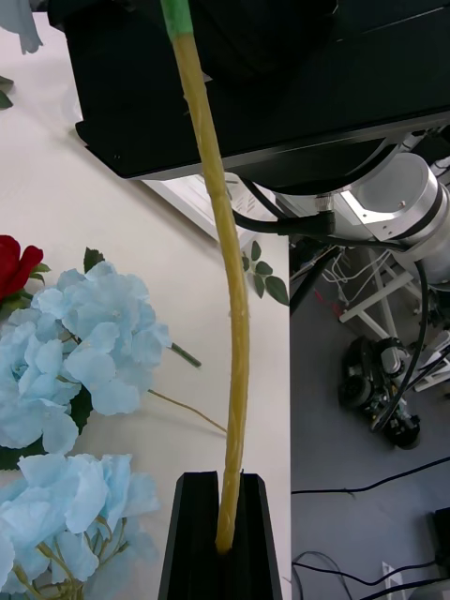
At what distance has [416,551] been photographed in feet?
6.084

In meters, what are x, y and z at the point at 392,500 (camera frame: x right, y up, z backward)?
(0.917, -1.086, -1.971)

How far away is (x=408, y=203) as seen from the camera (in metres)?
0.279

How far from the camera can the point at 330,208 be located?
0.558ft

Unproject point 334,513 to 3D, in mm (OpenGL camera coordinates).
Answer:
(496, -954, -1627)

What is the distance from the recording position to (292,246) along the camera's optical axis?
1.024m

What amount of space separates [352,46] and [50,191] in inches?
18.55

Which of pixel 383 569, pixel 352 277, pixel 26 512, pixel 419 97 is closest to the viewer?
pixel 419 97

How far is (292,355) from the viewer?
212.1cm

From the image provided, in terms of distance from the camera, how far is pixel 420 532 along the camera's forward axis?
6.472 ft

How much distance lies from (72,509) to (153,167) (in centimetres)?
19.3

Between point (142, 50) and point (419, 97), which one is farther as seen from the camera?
point (142, 50)

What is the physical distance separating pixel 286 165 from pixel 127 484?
0.742 feet

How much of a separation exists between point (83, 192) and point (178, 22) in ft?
1.630

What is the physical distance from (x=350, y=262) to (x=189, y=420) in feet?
11.519

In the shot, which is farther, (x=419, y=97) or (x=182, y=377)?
(x=182, y=377)

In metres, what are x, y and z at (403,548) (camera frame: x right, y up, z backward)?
(0.896, -1.237, -1.803)

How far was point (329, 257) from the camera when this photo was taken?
1153 mm

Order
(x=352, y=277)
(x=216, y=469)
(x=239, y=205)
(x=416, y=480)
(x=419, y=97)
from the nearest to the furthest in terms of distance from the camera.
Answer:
(x=419, y=97) → (x=216, y=469) → (x=239, y=205) → (x=416, y=480) → (x=352, y=277)

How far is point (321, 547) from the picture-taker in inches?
57.91

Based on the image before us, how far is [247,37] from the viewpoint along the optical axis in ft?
0.237

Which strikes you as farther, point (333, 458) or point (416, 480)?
point (416, 480)

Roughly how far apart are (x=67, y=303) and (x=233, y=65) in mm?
275
